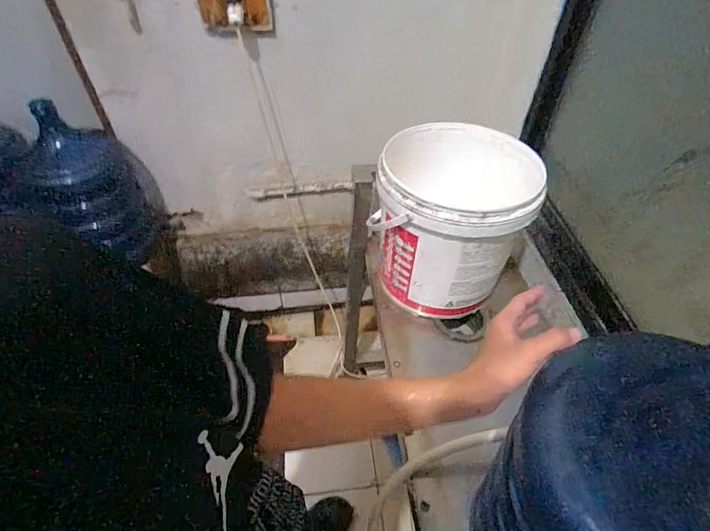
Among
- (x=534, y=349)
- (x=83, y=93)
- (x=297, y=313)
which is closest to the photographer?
(x=534, y=349)

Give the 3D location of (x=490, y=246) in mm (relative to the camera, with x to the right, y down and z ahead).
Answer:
(256, -36, 777)

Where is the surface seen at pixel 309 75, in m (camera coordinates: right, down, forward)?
(-0.135, -0.561, 1.221)

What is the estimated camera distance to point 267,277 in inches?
67.95

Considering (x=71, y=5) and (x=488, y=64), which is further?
(x=488, y=64)

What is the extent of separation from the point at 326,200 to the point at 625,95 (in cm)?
91.7

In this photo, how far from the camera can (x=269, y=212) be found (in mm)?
1503

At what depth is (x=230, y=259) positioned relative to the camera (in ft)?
5.346

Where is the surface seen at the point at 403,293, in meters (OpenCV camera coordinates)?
(0.106, 0.061, 0.899)

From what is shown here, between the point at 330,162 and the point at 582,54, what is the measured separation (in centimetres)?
77.1

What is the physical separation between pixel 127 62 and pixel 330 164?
65.1cm

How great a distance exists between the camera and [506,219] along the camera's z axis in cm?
69.9

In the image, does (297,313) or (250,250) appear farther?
(297,313)

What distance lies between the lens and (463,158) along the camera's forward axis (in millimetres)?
971

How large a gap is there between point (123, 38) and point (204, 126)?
0.971 feet

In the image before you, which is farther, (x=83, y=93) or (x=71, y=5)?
(x=83, y=93)

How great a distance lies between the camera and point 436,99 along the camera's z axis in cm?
144.5

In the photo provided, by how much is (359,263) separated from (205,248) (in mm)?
607

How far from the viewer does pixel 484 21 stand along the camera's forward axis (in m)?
1.279

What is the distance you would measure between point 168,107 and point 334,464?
49.42 inches

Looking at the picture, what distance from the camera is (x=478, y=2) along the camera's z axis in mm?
1199

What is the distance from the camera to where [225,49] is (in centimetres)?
112.6

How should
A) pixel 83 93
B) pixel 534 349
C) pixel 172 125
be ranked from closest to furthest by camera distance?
pixel 534 349, pixel 83 93, pixel 172 125
